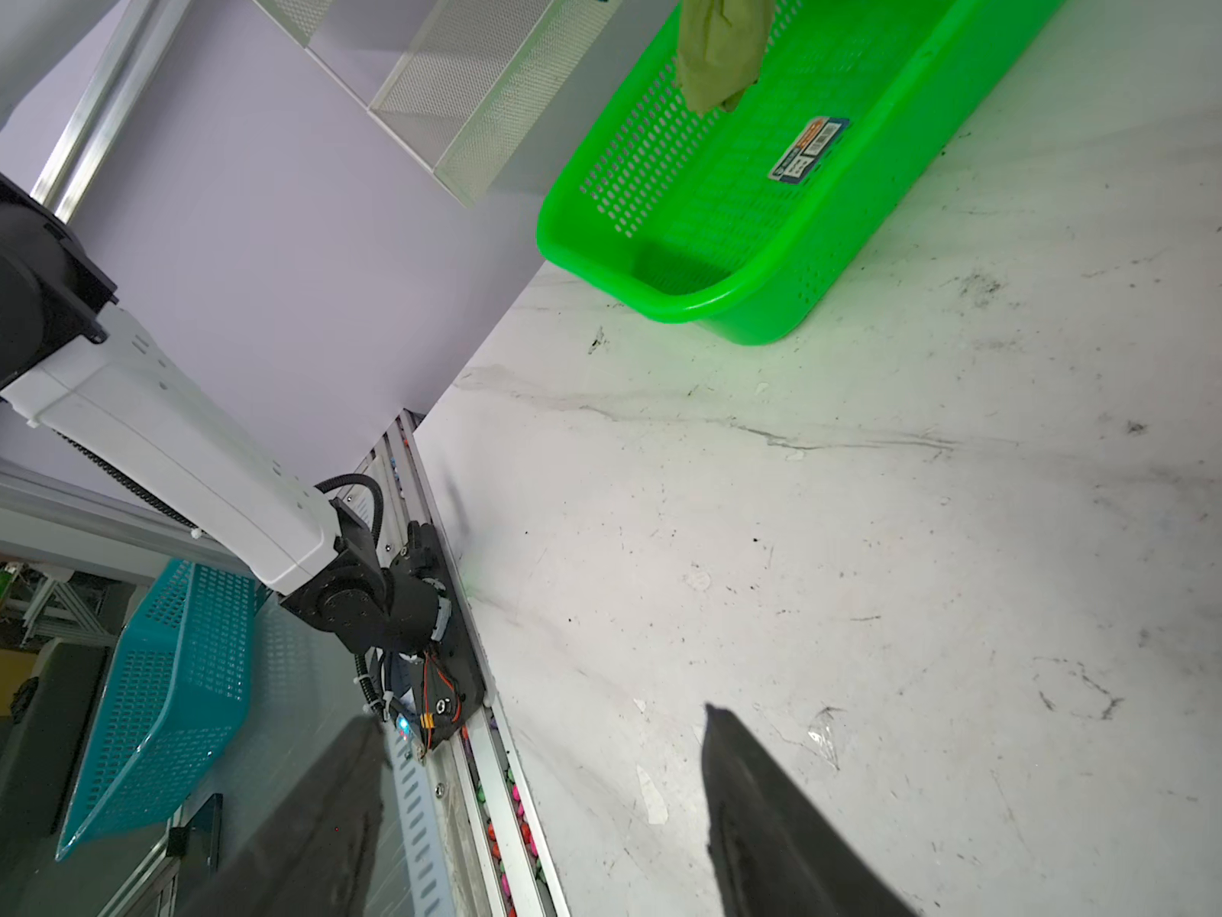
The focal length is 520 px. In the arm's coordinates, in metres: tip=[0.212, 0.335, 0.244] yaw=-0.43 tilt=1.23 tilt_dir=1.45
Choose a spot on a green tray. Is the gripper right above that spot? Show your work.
Green tray: pixel (713, 243)
Spot straight below the gripper: (860, 806)
Error right in the image ≈ 0.023 m (measured parallel to the ground, though from here the point appears left of the landing spot)
Error up in the image ≈ 0.366 m
Image right, in the arm's axes = (cos(yaw), sin(yaw)) = (cos(-0.43), sin(-0.43)) = (0.909, -0.417)
Image up, in the arm's axes = (-sin(yaw), cos(yaw)) = (0.417, 0.909)
Move = error right × image right + error up × image up = 0.023 × (0.909, -0.417) + 0.366 × (0.417, 0.909) = (0.174, 0.323) m
Target = tip + move = (0.212, 0.335) + (0.174, 0.323) = (0.386, 0.658) m
Length of the move = √(0.174² + 0.323²) = 0.367 m
Lined up (within 0.02 m)? 0.367 ≥ 0.02, so no
